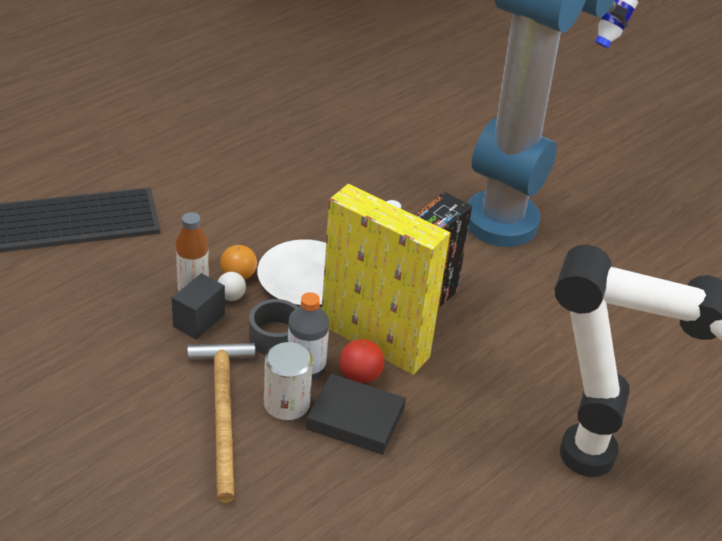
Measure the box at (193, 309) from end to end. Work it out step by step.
Physical size: about 11.2 cm
Edges: (173, 327), (222, 284)
Size in pixels = sqrt((222 - 173)^2 + (327 - 284)^2) = 65 px
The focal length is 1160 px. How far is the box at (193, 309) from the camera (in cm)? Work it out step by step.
Depth = focal length * physical size / size in pixels = 1160 * 11.2 / 65 = 199.9 cm
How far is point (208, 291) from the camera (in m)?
1.954
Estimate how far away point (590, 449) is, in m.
1.786
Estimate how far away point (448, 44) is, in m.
2.759
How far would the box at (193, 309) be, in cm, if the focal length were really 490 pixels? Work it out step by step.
Depth = focal length * physical size / size in pixels = 490 * 11.2 / 65 = 84.4 cm
